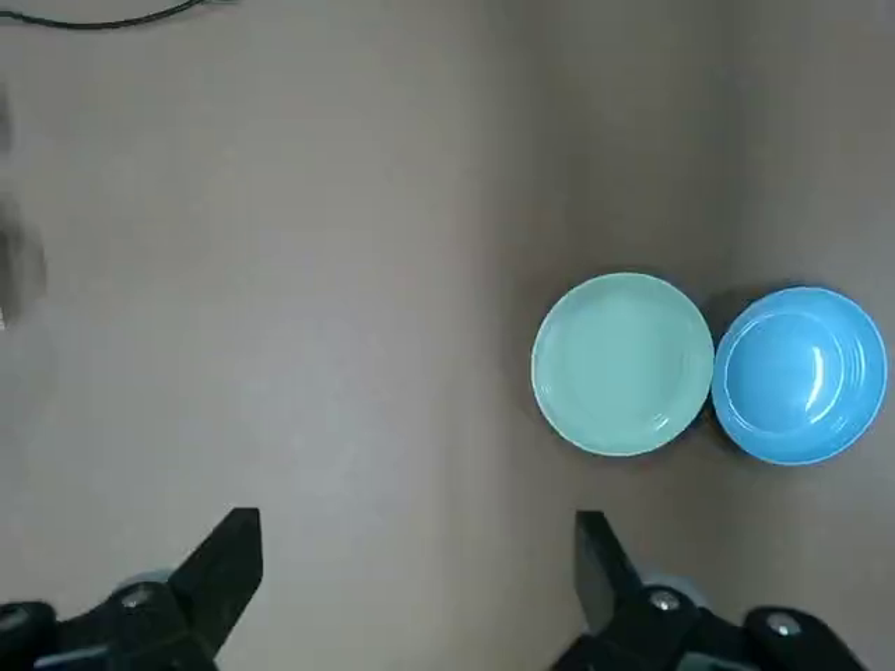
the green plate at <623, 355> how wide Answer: My estimate is 19.9 centimeters.
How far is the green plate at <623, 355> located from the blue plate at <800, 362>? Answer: They're about 20.4 centimeters apart.
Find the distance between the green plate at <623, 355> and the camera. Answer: I'd estimate 60.1 centimeters.
